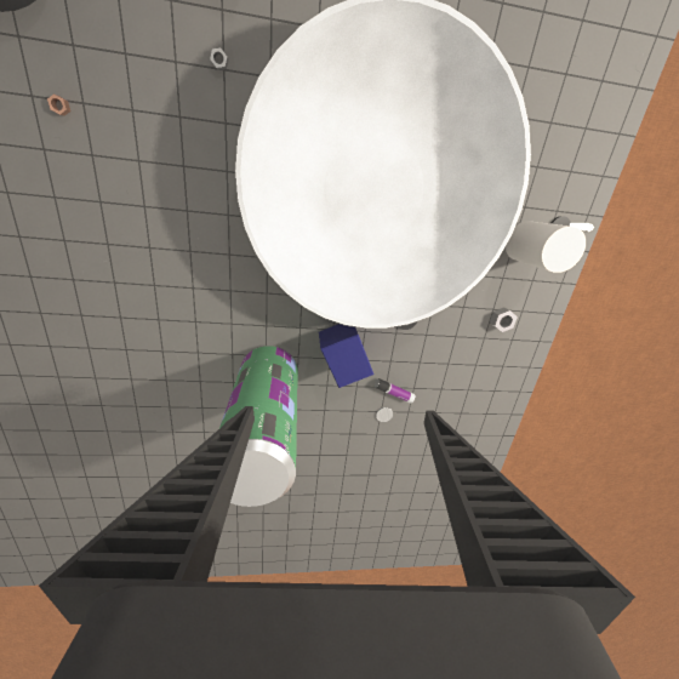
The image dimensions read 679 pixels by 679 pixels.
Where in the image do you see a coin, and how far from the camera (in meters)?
(384, 414), 0.349 meters

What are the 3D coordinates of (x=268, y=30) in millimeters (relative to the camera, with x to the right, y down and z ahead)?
(-46, -202, 213)

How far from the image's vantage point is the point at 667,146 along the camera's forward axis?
1.153 m

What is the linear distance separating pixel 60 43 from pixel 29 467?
0.368 meters

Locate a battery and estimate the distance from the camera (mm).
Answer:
(394, 391), 328 mm

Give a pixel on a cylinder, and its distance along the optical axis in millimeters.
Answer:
(546, 245), 242 millimeters

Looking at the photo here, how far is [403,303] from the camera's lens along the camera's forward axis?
0.878 feet

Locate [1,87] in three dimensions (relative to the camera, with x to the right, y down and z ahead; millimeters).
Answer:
(-218, -162, 210)

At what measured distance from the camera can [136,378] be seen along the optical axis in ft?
0.995

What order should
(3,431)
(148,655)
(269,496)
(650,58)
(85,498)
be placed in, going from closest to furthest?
1. (148,655)
2. (269,496)
3. (650,58)
4. (3,431)
5. (85,498)

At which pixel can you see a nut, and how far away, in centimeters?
[507,323], 31.6 centimeters

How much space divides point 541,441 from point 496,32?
1.893 metres

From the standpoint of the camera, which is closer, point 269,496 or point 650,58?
point 269,496

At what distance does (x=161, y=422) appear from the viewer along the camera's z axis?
326 mm

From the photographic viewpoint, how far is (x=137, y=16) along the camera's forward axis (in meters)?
0.203

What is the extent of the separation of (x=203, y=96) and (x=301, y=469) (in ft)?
1.155

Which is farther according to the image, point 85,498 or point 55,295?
point 85,498

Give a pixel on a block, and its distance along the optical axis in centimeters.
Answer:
[344,354], 27.3 centimeters

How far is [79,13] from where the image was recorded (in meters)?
0.200

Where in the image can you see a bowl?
[382, 160]

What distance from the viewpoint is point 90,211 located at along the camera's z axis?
0.800 ft

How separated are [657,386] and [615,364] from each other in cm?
31.8

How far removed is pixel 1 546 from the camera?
1.214 ft
